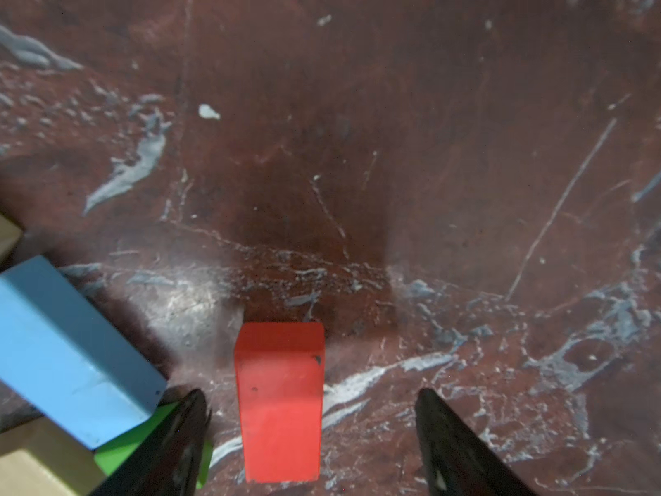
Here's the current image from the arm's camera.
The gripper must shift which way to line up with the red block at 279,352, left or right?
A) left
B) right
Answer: A
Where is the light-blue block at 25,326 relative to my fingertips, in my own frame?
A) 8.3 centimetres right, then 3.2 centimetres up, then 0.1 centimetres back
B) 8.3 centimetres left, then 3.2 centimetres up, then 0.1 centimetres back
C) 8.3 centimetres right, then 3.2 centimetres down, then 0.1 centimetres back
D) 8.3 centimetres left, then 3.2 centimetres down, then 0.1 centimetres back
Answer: B
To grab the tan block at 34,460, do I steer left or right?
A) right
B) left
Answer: B
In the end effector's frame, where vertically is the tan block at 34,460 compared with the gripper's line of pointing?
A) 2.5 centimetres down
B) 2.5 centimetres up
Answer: A
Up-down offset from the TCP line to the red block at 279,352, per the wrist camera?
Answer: 1.9 centimetres up
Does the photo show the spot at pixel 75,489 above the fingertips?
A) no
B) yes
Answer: A
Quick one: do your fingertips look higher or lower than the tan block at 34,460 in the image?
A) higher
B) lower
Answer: A
